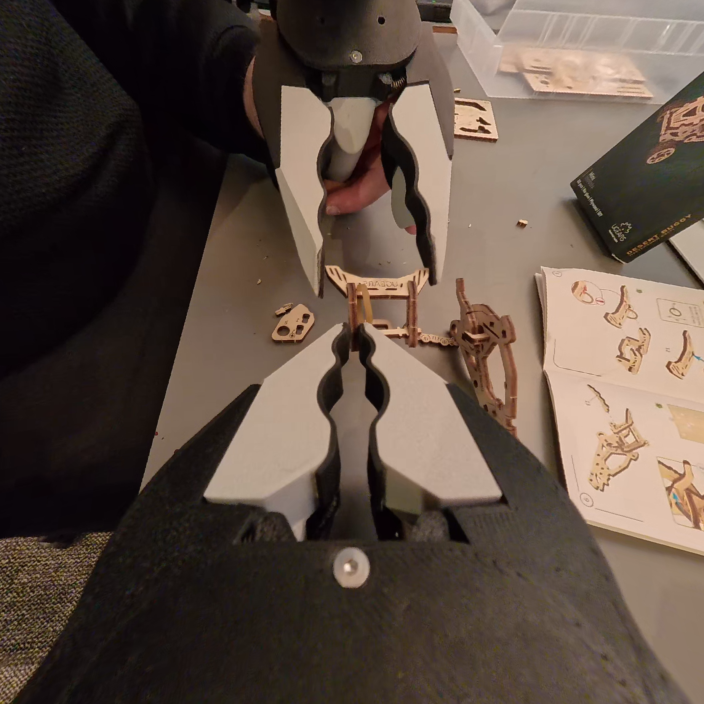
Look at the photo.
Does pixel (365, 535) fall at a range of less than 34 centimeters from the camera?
yes
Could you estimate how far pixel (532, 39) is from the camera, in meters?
0.349 meters
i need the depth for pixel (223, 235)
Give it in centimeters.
24.7 centimeters
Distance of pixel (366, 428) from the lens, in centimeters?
17.3 centimeters
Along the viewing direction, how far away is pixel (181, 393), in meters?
0.178 meters
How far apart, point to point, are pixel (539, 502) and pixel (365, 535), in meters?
0.107 meters
